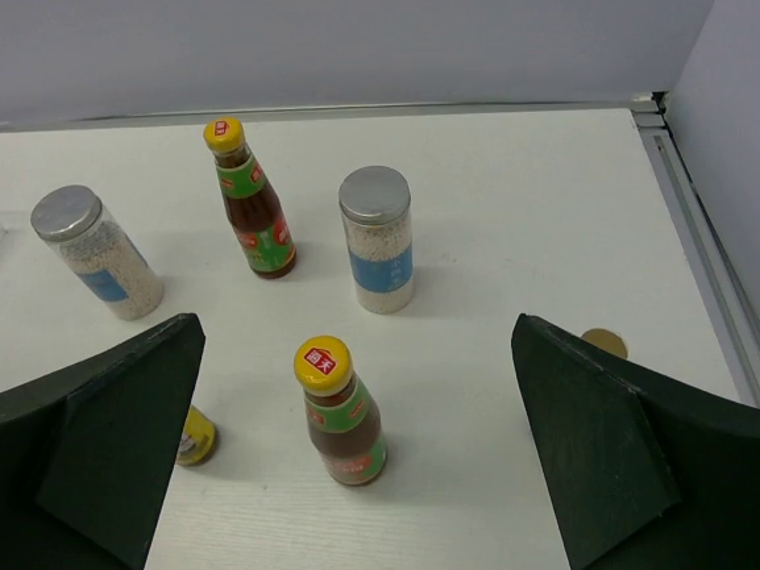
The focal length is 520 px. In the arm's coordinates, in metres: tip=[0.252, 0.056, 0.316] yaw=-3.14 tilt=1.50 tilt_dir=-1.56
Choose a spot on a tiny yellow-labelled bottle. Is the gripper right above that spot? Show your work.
Tiny yellow-labelled bottle: pixel (196, 436)
Going straight down, the gripper lands at: (401, 521)
Offset right in the picture ≈ -0.160 m
Offset up in the picture ≈ 0.057 m
Picture right, in the arm's axes = (cos(yaw), sin(yaw)) = (cos(-3.14), sin(-3.14)) = (-1.000, -0.002)
Picture up, in the arm's axes = (-sin(yaw), cos(yaw)) = (0.002, -1.000)
Move = offset right · picture right + offset up · picture up = -0.160 · (-1.000, -0.002) + 0.057 · (0.002, -1.000) = (0.160, -0.057) m
New position = tip + move = (0.252, 0.056) + (0.160, -0.057) = (0.412, -0.001) m
Length of the move = √(0.160² + (-0.057)²) = 0.170 m
Lined up (within 0.02 m)? 0.170 ≥ 0.02, so no
